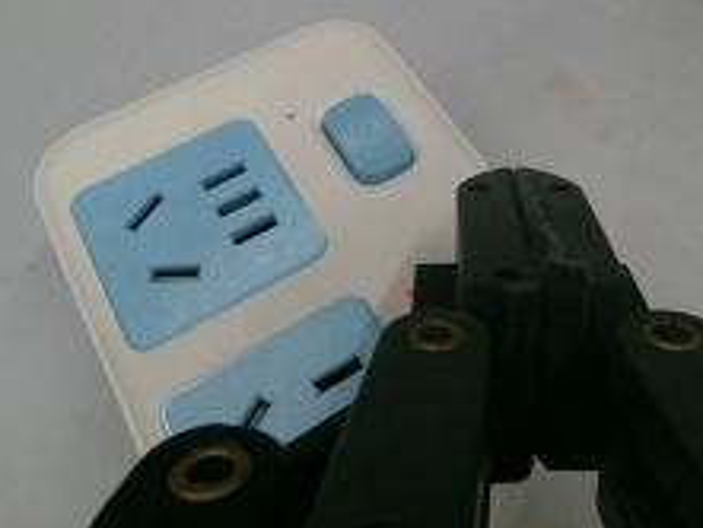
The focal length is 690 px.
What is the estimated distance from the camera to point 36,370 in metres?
0.148

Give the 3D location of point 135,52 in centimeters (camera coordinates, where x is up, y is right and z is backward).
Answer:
(5.3, -5.3, -17.9)

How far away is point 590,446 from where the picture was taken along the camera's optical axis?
78 mm

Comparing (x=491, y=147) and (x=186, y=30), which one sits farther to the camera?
(x=186, y=30)

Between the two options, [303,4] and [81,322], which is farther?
[303,4]

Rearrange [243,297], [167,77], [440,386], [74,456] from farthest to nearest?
1. [167,77]
2. [74,456]
3. [243,297]
4. [440,386]

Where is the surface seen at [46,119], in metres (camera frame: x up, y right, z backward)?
(0.035, -0.071, -0.175)

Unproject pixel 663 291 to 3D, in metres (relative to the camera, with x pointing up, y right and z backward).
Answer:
(-0.006, 0.062, -0.131)

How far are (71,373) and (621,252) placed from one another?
112 mm

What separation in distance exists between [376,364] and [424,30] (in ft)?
0.394

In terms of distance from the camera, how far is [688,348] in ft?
0.222

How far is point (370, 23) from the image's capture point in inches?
6.70

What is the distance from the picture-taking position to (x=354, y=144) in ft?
0.398

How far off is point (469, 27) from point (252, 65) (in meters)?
0.061

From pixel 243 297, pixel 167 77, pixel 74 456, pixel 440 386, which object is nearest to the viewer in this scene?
pixel 440 386

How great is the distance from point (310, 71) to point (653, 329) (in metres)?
0.085

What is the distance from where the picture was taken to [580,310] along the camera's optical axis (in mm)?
77

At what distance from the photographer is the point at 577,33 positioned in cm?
16.2

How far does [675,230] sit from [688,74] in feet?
0.144

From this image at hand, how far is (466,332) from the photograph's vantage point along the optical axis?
0.073 metres

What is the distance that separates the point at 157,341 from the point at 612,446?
7.1cm

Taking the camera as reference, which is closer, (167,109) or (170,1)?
(167,109)

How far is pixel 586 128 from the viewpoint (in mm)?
150
